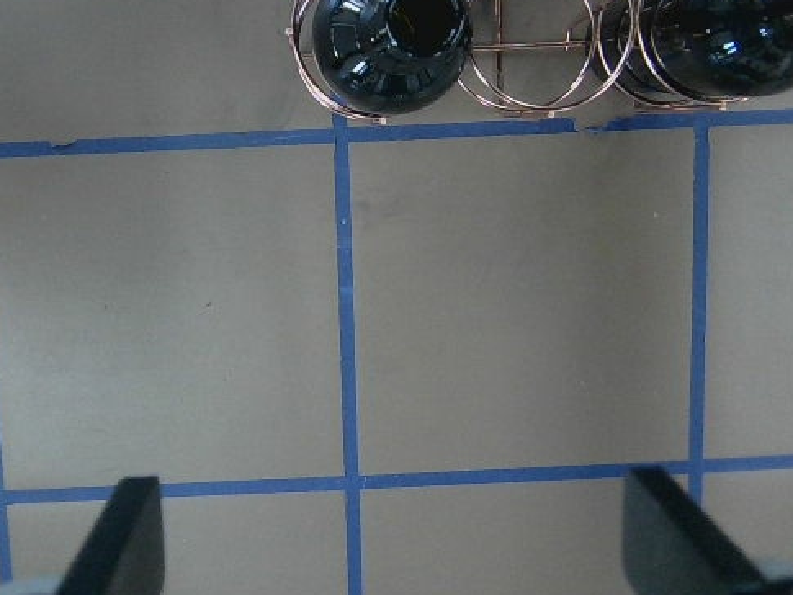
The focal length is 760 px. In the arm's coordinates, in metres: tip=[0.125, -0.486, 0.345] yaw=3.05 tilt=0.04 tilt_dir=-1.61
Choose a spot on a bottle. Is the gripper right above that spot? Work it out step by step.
Bottle: at (389, 22)
Going straight down, the gripper lands at: (352, 270)
Error right in the image ≈ 0.008 m
Error up in the image ≈ 0.114 m
Image right, in the arm's axes = (cos(yaw), sin(yaw)) = (cos(3.05), sin(3.05)) = (-0.996, 0.091)
Image up, in the arm's axes = (-sin(yaw), cos(yaw)) = (-0.091, -0.996)
Move = error right × image right + error up × image up = 0.008 × (-0.996, 0.091) + 0.114 × (-0.091, -0.996) = (-0.018, -0.113) m
Goal = tip + move = (0.125, -0.486) + (-0.018, -0.113) = (0.107, -0.599) m
Length of the move = √((-0.018)² + (-0.113)²) = 0.114 m
Lined up (within 0.02 m)? 0.114 ≥ 0.02, so no
